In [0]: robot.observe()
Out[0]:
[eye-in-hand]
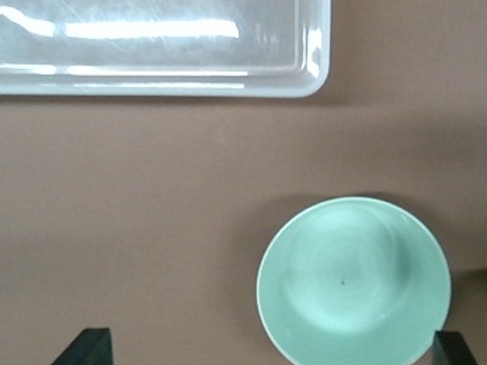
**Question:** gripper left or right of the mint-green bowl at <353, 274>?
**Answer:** Left.

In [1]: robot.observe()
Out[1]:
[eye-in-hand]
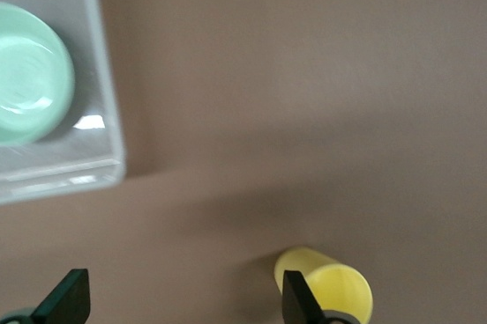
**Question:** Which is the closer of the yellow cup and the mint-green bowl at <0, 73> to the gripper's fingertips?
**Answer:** The yellow cup.

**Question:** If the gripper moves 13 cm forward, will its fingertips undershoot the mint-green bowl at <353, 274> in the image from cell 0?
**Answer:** Yes.

